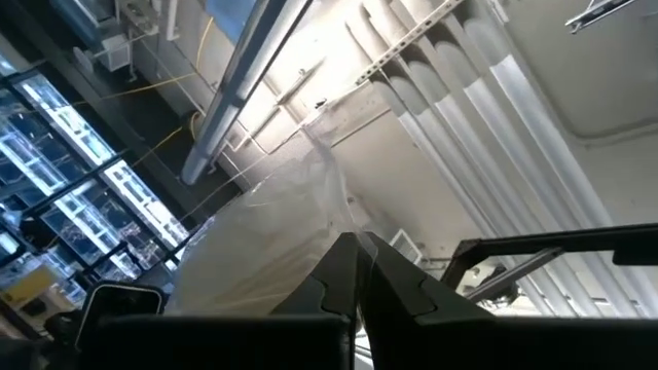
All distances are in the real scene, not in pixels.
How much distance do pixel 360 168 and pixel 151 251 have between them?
2658 millimetres

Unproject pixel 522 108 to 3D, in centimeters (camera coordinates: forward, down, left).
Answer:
(138.2, -33.3, -80.1)

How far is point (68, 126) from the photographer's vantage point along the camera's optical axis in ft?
12.449

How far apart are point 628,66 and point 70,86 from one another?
5012mm

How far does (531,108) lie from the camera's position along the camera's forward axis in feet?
4.486

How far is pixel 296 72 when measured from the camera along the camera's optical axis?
280.2 cm

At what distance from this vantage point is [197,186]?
4.531 meters

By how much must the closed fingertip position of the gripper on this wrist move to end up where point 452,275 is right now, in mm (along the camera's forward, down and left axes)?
(683, 191, -280)

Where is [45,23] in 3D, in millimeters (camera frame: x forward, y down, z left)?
(3810, -1906, 3294)

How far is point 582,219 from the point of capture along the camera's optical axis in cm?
151.7

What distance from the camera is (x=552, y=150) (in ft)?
4.645

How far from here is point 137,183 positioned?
4.048 metres

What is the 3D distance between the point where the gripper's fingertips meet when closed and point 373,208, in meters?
3.349

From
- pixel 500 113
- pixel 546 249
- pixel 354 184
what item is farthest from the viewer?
pixel 354 184

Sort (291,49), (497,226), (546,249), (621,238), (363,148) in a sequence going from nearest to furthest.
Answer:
(621,238), (546,249), (497,226), (291,49), (363,148)

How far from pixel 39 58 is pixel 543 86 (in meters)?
4.937

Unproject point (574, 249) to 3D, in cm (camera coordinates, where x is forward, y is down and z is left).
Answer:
(61.5, 11.4, -45.4)

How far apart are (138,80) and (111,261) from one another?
7.665 feet

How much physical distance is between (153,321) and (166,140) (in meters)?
4.897

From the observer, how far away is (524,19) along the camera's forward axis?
1385 mm

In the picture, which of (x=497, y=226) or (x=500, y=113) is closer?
(x=500, y=113)

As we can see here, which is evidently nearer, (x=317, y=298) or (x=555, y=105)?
(x=317, y=298)

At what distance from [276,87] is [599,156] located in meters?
2.522

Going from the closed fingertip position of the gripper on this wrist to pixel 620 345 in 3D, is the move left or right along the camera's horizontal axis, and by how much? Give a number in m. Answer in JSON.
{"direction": "right", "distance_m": 0.021}

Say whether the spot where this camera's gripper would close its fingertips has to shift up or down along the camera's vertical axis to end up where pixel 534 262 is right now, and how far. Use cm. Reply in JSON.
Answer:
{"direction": "down", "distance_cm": 12.9}

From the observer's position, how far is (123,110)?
13.602 ft
